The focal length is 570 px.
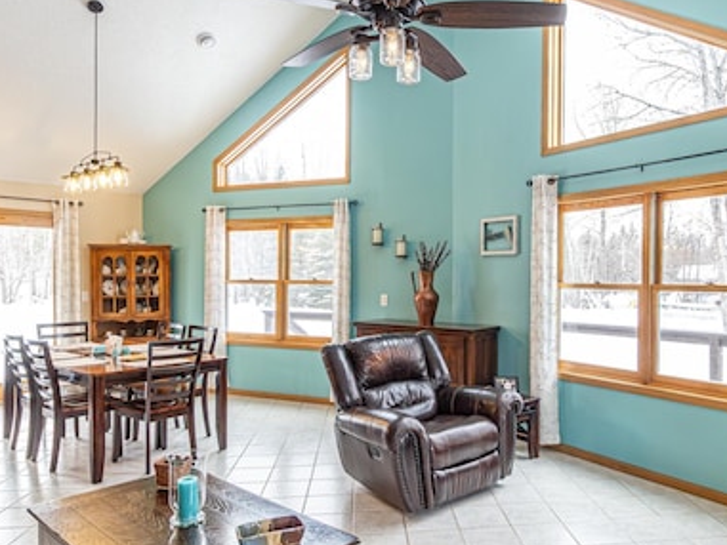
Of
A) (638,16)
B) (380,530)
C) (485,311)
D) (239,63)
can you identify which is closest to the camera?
(380,530)

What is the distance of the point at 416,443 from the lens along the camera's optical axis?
3.32 meters

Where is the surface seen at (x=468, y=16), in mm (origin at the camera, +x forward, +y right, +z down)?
(2617, 493, -1177)

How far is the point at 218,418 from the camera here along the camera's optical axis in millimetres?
4965

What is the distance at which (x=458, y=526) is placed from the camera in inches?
127

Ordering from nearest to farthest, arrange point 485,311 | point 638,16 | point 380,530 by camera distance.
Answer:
point 380,530, point 638,16, point 485,311

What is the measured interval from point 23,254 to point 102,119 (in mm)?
1878

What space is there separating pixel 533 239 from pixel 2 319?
5.82 metres

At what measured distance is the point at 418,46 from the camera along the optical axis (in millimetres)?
2839

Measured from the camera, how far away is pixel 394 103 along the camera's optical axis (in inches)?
233

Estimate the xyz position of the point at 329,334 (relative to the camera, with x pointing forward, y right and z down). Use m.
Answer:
(6.39, -0.34, 0.69)

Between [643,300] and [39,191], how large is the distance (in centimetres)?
658

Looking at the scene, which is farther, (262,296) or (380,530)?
(262,296)

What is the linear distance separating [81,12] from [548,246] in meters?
4.28

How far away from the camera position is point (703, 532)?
9.67 feet

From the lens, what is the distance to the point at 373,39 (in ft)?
8.89

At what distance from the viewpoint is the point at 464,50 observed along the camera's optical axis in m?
5.39

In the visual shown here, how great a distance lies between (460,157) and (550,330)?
1943 millimetres

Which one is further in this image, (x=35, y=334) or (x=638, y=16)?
(x=35, y=334)

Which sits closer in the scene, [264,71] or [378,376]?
[378,376]

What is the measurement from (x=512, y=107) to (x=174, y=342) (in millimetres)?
3388

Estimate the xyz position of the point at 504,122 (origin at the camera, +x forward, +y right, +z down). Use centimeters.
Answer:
(499, 127, -133)

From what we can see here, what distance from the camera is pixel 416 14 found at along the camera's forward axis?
2.54 m
